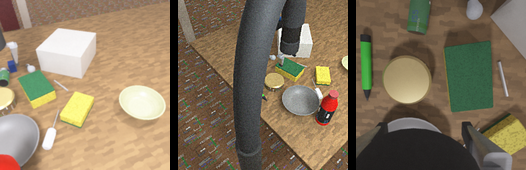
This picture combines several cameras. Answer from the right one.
The picture puts the marker at (x=366, y=64) at a depth of 22 cm.
From the lens, pixel (x=405, y=109) is about 26 cm away.
The bulb at (x=474, y=9) lies at roughly 20 cm from the camera.
The sponge at (x=469, y=76) appears at a camera distance of 21 cm.
